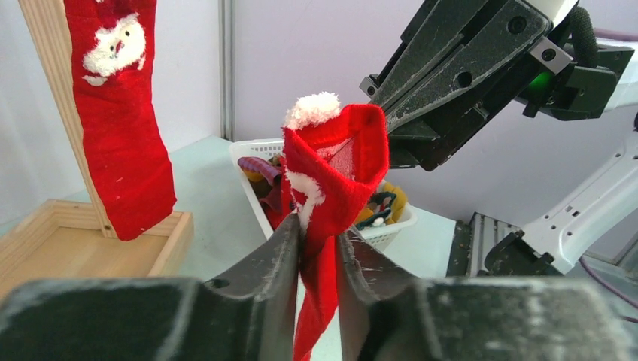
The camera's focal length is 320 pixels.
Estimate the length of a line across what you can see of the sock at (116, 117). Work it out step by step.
Actual span ≈ 6.4 cm
Edges: (81, 121), (154, 114)
Apparent span = √((154 − 81)² + (121 − 114)²) = 73 px
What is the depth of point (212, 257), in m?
0.543
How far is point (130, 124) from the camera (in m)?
0.276
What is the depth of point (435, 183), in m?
0.788
